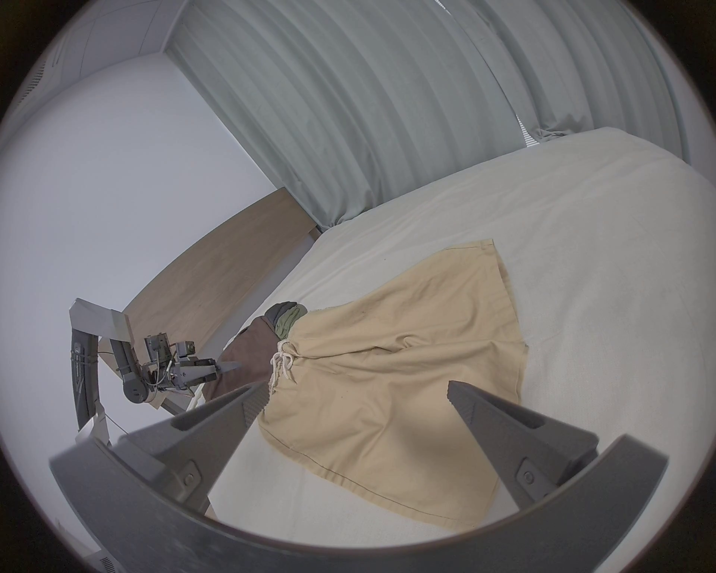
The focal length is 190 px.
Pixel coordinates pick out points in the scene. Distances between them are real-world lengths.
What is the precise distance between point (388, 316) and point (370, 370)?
0.09 m

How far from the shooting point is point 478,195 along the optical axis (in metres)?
0.52

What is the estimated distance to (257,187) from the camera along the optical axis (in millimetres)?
1212

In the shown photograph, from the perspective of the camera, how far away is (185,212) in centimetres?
81.6

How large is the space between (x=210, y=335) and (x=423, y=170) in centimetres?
140.8

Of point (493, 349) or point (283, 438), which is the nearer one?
point (493, 349)

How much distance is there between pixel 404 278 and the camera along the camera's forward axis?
1.009 ft

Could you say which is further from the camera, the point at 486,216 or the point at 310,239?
the point at 310,239

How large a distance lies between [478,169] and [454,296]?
81.6 cm

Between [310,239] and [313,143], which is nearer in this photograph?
[313,143]

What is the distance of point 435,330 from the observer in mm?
236

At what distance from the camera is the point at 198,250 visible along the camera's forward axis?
0.82 metres

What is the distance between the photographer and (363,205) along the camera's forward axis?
3.973ft

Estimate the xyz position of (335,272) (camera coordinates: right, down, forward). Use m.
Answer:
(-0.081, -0.054, 0.694)

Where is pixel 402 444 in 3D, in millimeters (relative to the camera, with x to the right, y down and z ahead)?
(52, 180, 181)

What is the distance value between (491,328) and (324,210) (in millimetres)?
1358

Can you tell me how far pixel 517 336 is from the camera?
0.18 meters

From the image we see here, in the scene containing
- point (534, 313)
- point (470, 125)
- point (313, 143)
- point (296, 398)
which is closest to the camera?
point (534, 313)

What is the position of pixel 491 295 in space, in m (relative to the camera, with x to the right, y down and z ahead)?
(0.193, 0.012, 0.244)

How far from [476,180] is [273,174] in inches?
51.35

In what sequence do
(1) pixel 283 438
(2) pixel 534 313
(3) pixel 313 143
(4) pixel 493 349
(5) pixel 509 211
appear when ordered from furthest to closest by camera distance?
1. (3) pixel 313 143
2. (5) pixel 509 211
3. (1) pixel 283 438
4. (2) pixel 534 313
5. (4) pixel 493 349

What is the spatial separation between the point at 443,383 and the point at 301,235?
1.33m

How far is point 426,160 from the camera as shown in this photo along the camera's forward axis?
2.968ft
